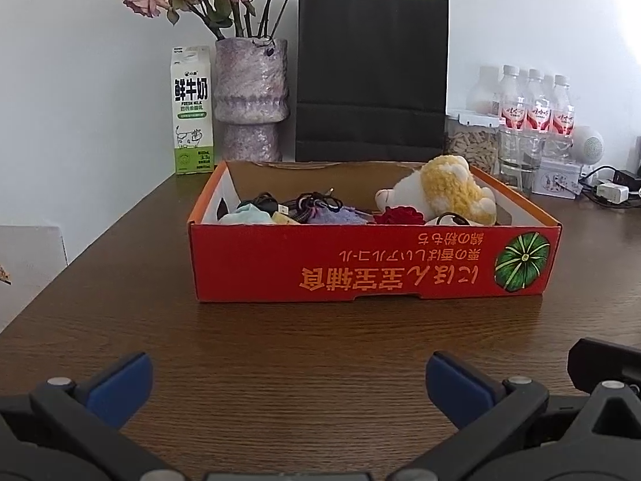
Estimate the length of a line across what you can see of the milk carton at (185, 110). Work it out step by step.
Real size: about 7.1 cm
Edge pixels: (171, 111), (211, 109)
Size in the image = sqrt((211 - 171)^2 + (111 - 109)^2) = 40 px
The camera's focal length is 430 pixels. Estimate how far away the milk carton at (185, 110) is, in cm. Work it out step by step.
Distance from the camera = focal length * real size / size in the image = 430 * 7.1 / 40 = 76.3 cm
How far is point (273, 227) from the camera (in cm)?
32.7
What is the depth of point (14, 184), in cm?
91.2
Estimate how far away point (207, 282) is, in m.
0.35
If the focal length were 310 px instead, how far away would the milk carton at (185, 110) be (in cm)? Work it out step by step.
Distance from the camera = focal length * real size / size in the image = 310 * 7.1 / 40 = 55.0 cm
